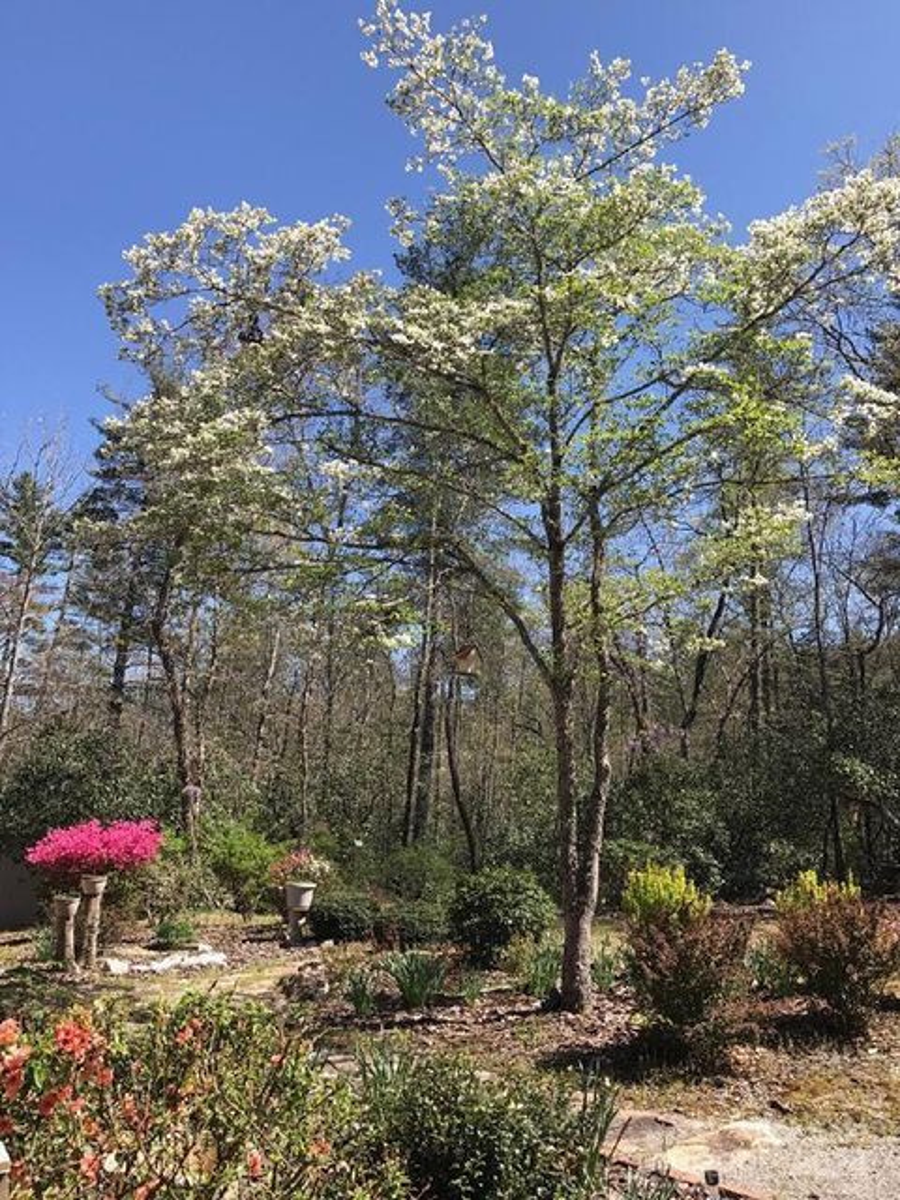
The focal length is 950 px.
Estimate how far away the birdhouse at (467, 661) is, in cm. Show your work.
Edge pixels: (468, 642), (468, 677)
Real size ~ 34.3 cm
Size in pixels = 677 - 642 = 35 px
Depth = focal length * real size / size in pixels = 950 * 34.3 / 35 = 931.0 cm
